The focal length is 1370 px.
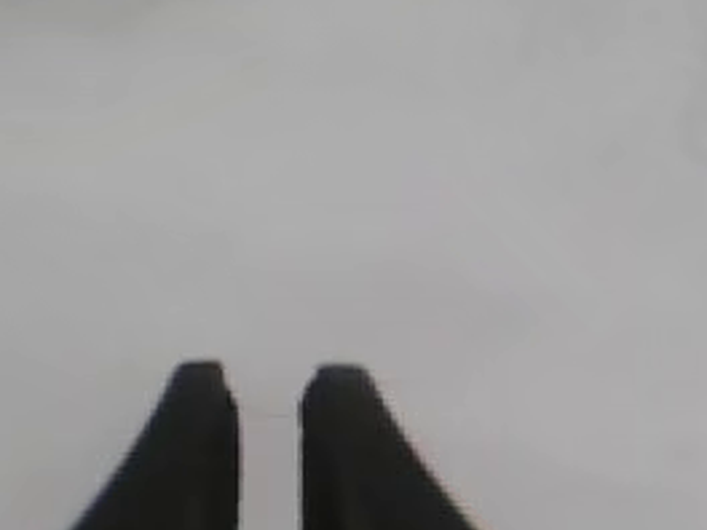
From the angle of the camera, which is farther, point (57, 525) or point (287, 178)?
point (287, 178)

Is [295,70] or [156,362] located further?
[295,70]

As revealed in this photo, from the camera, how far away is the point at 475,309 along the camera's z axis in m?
0.398

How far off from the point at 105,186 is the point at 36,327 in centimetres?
5.2

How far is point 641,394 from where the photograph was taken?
15.30 inches

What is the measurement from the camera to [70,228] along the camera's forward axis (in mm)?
399

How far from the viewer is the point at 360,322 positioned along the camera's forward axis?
39.2cm

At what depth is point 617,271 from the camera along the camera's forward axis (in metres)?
0.411

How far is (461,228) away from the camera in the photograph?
414 millimetres

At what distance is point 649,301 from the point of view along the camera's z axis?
40.6cm

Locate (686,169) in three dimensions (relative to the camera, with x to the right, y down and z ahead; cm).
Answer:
(10.4, -3.0, 43.5)

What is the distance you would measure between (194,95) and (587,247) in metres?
0.131

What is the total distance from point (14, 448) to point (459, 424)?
11.7 centimetres

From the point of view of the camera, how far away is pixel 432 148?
1.411 feet

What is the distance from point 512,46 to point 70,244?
6.44 inches

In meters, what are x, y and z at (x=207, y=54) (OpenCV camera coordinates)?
(-0.048, -0.069, 0.443)

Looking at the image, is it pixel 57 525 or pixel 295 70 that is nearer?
pixel 57 525

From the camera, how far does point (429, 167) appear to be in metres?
0.426

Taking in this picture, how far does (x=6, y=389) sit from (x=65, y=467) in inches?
1.10

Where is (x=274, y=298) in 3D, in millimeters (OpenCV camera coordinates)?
(-22, 9, 393)
